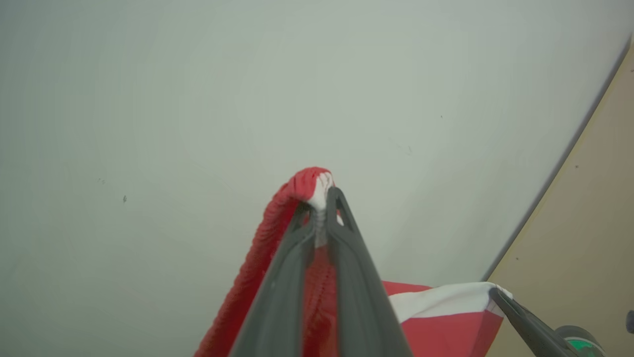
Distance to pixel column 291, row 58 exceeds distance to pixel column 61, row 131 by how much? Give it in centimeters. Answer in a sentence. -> Pixel column 291, row 58 is more remote from the camera than pixel column 61, row 131 by 9.8 centimeters.
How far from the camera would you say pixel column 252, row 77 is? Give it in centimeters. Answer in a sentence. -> Pixel column 252, row 77 is at a depth of 34.2 centimeters.
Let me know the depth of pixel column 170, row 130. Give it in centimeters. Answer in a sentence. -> In camera coordinates, pixel column 170, row 130 has a depth of 31.8 centimeters.
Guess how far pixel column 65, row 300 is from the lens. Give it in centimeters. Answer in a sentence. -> From the viewpoint of this photo, pixel column 65, row 300 is 31.1 centimeters away.
